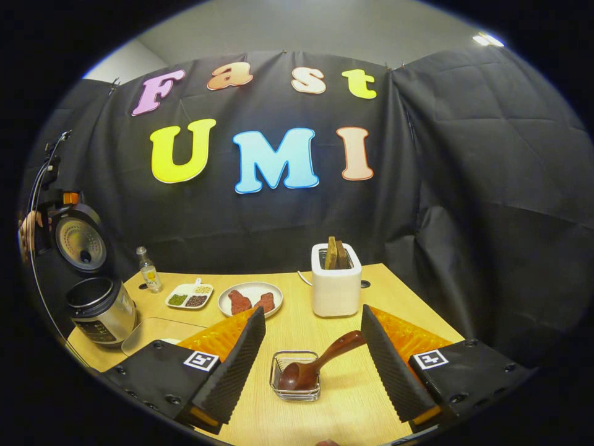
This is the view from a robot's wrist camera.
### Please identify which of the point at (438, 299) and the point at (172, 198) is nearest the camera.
The point at (438, 299).

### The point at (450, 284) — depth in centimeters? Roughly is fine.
59 cm.

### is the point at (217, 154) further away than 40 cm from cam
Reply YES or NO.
YES.

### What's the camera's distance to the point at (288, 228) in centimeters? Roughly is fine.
88 cm.

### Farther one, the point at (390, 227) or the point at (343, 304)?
The point at (390, 227).

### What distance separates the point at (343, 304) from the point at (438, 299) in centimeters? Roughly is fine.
54 cm.

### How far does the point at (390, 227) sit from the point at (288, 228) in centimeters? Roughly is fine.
47 cm.

